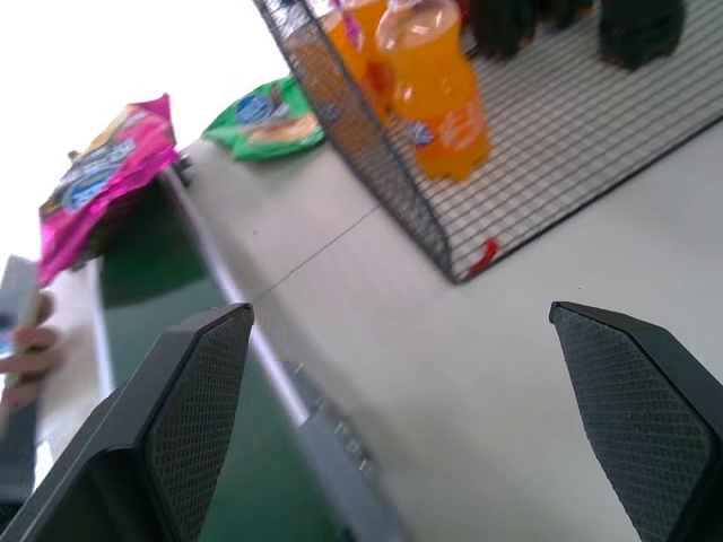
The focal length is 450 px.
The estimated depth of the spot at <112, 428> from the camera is 59 mm.
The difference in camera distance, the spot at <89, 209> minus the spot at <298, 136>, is -130 mm.
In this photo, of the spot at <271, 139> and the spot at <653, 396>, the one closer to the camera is the spot at <653, 396>.
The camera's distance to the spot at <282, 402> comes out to 198 mm.
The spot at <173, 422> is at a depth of 64 mm.
